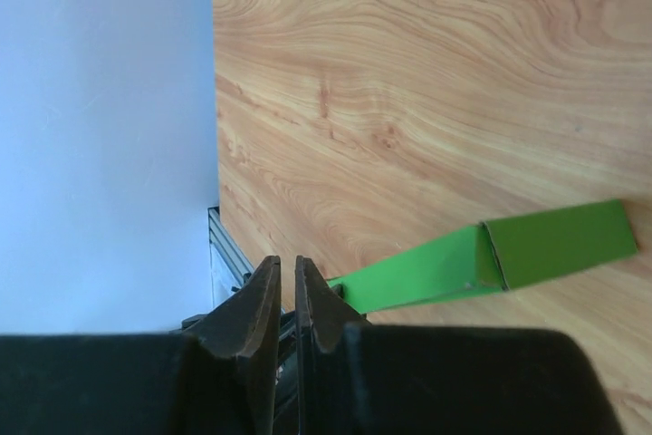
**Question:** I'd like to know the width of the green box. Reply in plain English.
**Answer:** 2.4 cm wide.

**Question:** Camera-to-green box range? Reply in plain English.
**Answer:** Estimated at 13.1 cm.

